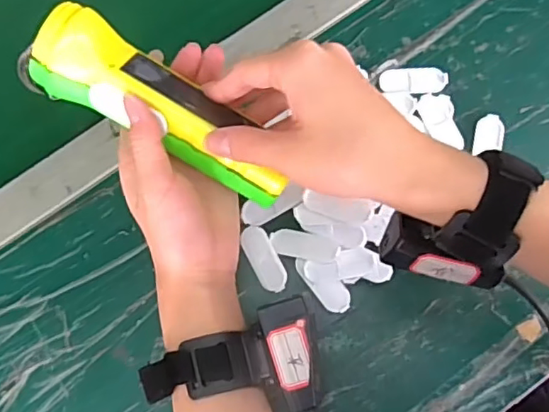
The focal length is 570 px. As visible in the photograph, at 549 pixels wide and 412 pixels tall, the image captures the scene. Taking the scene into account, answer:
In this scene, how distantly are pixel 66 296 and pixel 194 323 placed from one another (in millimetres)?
118

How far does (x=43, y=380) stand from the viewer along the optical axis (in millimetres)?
380

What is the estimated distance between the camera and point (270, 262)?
39.7 centimetres

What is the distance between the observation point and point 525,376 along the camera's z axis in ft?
1.241

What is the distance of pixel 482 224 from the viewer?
27.9 centimetres

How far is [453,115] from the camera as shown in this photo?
42.9cm

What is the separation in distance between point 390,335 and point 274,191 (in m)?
0.133

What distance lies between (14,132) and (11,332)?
544 mm

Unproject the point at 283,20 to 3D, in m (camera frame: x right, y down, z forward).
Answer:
(0.006, -0.143, 0.461)

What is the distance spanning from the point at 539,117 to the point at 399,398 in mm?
232

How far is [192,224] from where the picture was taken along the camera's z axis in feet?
1.105

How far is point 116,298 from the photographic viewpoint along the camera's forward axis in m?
0.399

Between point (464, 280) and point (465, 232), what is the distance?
0.214 ft

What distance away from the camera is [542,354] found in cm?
38.2

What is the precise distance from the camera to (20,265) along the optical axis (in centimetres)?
40.3

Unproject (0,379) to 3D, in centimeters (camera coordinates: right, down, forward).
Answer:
(-19.0, 12.0, 37.8)

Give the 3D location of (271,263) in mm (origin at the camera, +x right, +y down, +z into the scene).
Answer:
(-2, 41, 397)

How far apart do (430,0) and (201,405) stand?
34.9cm
